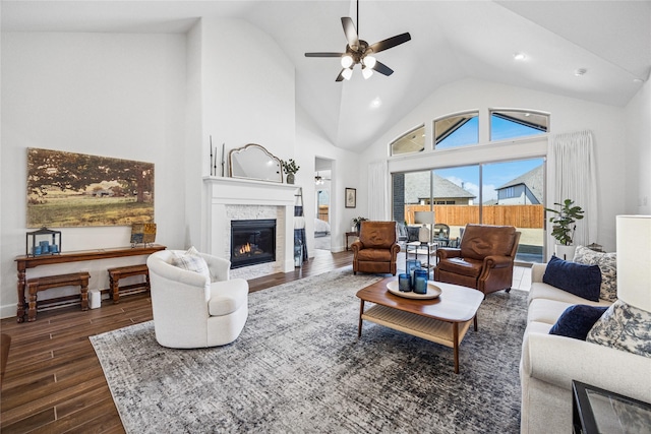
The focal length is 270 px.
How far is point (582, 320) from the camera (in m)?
1.29
